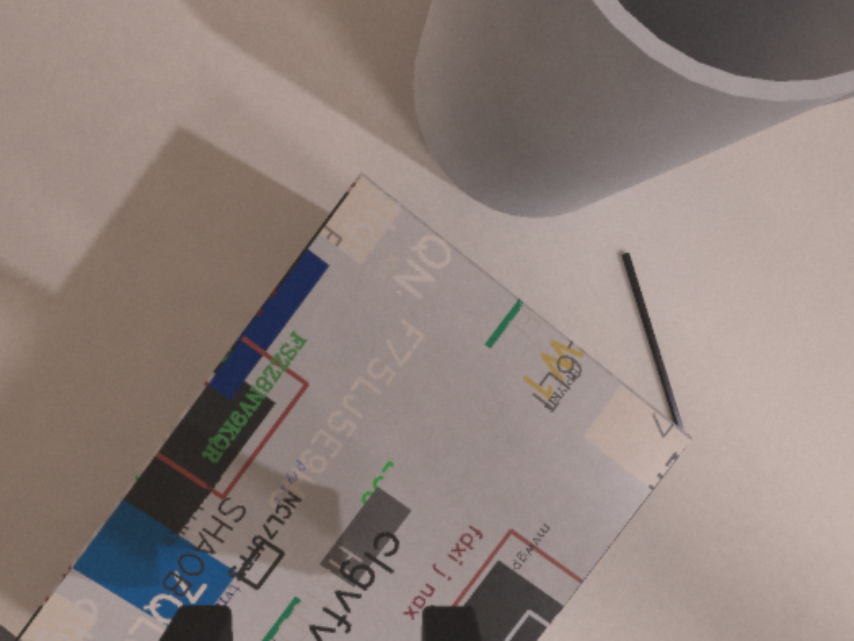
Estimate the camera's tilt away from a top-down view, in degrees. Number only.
9
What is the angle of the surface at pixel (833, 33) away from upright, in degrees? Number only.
0
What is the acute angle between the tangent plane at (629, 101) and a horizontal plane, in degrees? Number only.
90
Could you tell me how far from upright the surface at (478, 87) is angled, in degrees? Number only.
0
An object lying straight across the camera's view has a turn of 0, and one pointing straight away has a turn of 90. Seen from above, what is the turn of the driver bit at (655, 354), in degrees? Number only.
69
